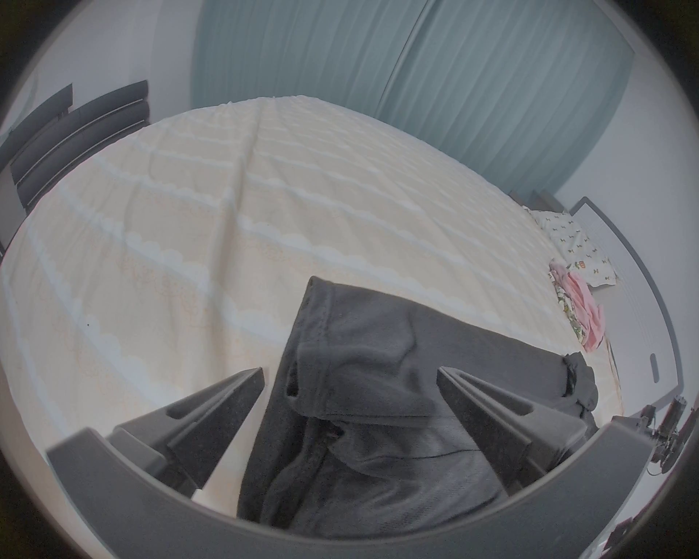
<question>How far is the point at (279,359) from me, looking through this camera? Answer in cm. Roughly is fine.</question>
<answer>Approx. 10 centimetres.</answer>
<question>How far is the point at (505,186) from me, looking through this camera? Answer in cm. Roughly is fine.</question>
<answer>Approx. 119 centimetres.</answer>
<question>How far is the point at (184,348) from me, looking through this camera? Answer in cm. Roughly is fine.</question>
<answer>Approx. 9 centimetres.</answer>
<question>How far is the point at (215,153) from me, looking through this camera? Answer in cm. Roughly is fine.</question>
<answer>Approx. 21 centimetres.</answer>
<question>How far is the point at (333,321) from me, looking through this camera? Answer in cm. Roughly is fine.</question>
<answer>Approx. 11 centimetres.</answer>
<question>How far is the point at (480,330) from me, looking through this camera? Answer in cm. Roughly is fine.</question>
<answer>Approx. 16 centimetres.</answer>
